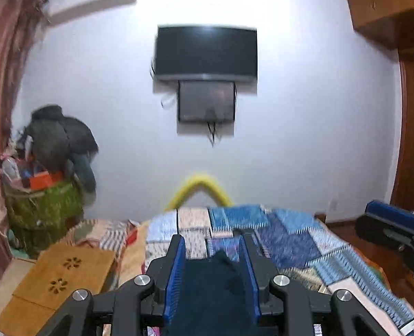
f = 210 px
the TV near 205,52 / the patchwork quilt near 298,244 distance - 1.34 m
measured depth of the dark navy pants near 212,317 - 0.35 m
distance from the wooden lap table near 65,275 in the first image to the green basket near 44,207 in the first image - 0.83 m
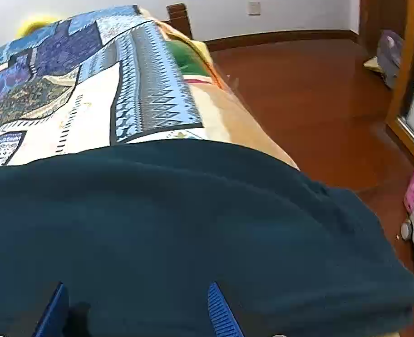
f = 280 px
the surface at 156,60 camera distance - 0.42 m
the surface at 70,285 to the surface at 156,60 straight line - 0.37 m
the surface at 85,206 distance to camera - 0.17 m
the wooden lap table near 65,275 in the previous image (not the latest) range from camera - 0.55 m
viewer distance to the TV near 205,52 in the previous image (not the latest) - 1.35 m
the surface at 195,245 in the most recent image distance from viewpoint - 0.15 m
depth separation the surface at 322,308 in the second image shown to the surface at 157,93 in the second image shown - 0.18 m
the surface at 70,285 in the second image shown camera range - 0.12 m
